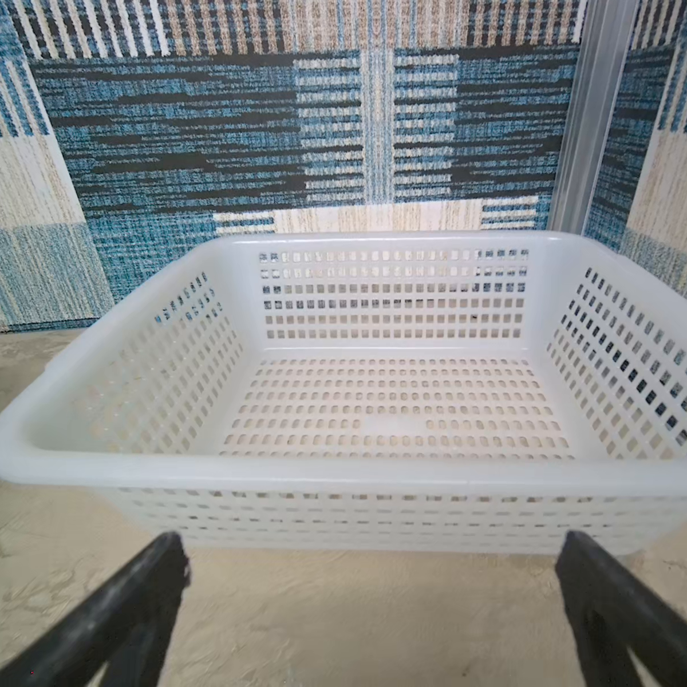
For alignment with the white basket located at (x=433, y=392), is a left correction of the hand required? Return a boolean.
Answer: False
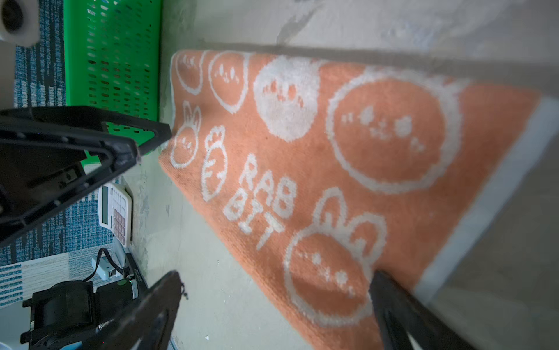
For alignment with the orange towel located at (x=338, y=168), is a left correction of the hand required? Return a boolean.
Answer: False
